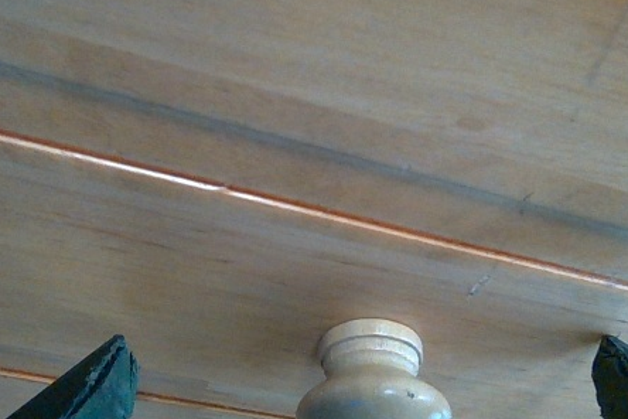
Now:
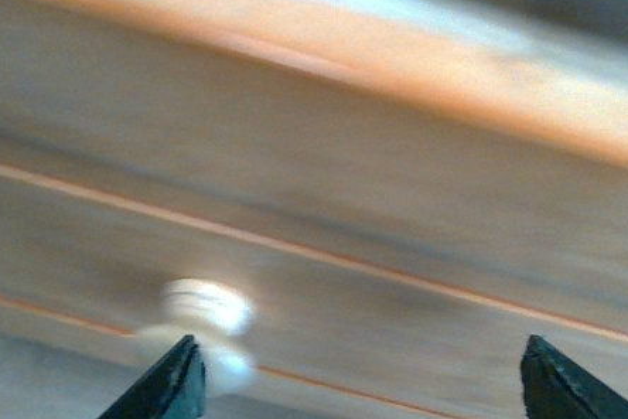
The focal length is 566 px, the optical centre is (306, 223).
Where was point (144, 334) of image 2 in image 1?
moved
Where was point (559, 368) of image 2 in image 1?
on the gripper
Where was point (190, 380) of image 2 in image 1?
on the gripper
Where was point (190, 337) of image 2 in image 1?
on the gripper
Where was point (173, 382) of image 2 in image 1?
on the gripper
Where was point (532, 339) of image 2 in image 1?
on the gripper
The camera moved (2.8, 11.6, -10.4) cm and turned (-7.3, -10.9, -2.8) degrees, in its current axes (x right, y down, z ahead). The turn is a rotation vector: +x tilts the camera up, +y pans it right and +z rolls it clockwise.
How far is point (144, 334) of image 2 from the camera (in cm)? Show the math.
Match in image 1: it moved, so can't triangulate
Depth by eye ≈ 10.6 cm
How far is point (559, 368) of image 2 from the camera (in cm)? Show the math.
Match in image 1: it moves with the camera, so can't triangulate
Depth by eye ≈ 8.6 cm
